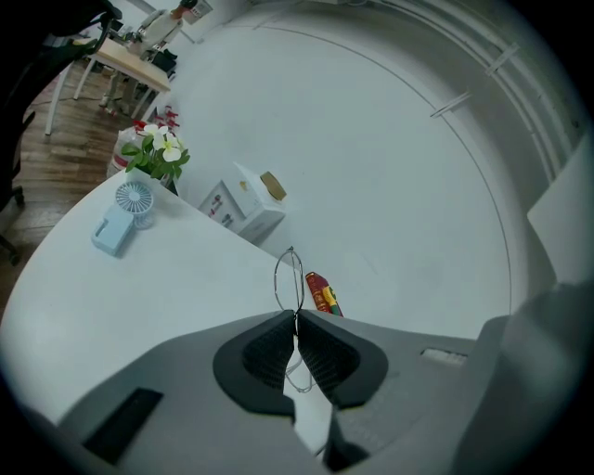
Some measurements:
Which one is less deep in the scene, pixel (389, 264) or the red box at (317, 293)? The red box at (317, 293) is closer to the camera.
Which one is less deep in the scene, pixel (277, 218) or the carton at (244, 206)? The carton at (244, 206) is closer to the camera.
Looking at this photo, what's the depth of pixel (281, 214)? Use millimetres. I'd say 796 millimetres.
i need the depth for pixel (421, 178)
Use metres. Depth: 0.643 metres.
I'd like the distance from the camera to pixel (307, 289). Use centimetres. Around 62.7 centimetres.
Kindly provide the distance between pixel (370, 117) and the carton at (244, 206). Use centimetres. About 97.0 centimetres, straight-line.
